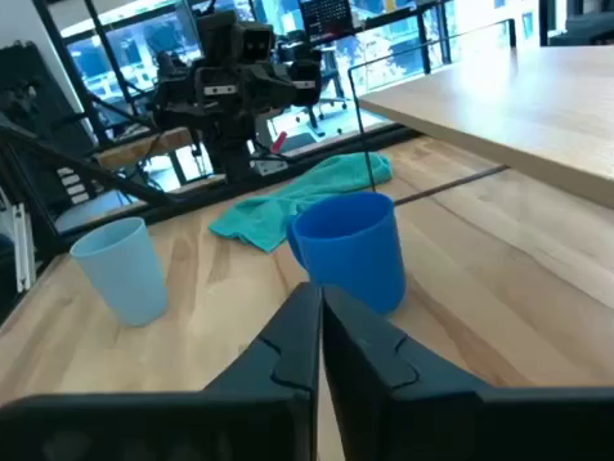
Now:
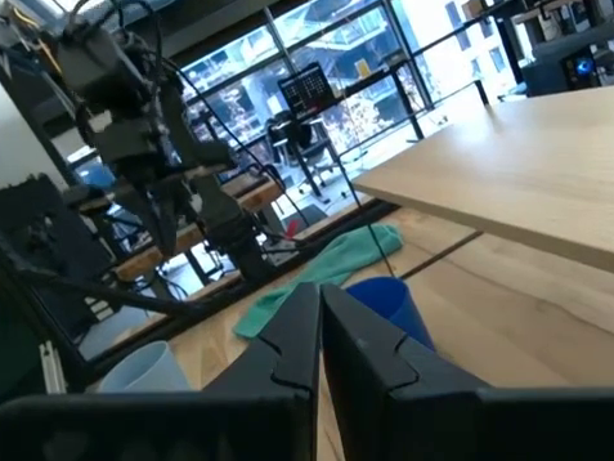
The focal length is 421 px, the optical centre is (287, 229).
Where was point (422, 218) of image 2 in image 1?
[418, 157]
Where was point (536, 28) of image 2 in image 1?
[576, 0]
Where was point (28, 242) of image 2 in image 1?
[9, 108]
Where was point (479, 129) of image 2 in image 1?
[501, 67]
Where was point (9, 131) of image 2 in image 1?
out of view
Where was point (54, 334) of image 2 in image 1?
[28, 198]
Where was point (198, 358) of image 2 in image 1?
[170, 245]
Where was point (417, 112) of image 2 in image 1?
[433, 63]
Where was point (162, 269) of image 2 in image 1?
[144, 168]
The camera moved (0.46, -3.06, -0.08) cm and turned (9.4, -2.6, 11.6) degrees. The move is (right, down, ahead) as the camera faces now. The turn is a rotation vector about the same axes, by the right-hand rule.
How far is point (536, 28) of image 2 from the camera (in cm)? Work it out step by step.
In image 1: (576, 0)
Lens distortion: small
Corrected for the turn = (576, 0) rotated by (-9.4, 2.6, -11.6) degrees = (536, 27)
Parallax in y = 27 - 28 = -1 px, too small to triangulate
Depth ~ 358.0 cm
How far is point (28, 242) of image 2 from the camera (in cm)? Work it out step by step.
In image 1: (9, 108)
Lens distortion: small
Corrected for the turn = (9, 108) rotated by (-9.4, 2.6, -11.6) degrees = (30, 235)
Parallax in y = 235 - 242 = -7 px, too small to triangulate
Depth ~ 166.5 cm
